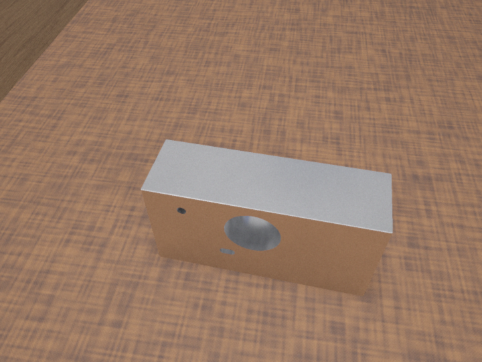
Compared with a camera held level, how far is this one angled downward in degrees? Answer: 48
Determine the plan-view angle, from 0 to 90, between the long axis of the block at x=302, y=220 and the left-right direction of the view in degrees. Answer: 13
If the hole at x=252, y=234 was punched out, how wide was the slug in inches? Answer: 2.0
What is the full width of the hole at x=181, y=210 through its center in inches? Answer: 0.3
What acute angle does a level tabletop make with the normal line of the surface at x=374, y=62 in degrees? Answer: 90
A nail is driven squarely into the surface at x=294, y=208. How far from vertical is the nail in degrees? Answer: 0
